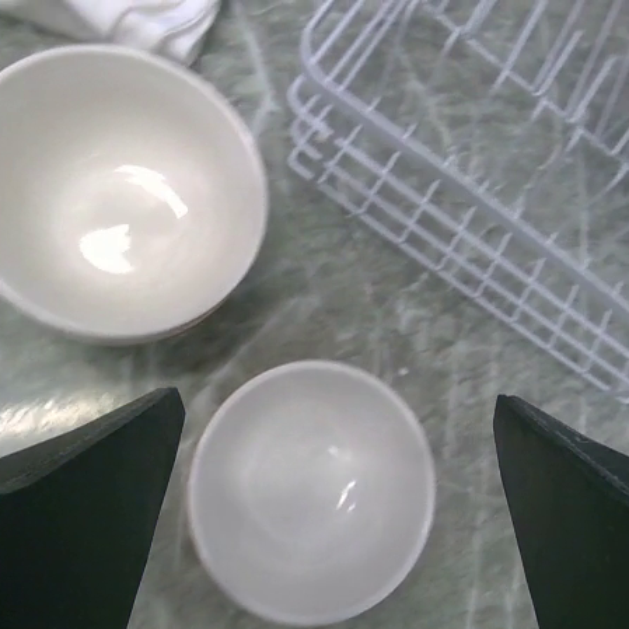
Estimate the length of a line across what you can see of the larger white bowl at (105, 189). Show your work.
True span ~ 11.6 cm
Edge pixels: (19, 310), (189, 73)
Span in pixels = sqrt((189 - 19)**2 + (310 - 73)**2) = 292 px
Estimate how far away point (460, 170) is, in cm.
39.0
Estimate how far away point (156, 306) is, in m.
0.242
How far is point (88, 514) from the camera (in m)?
0.100
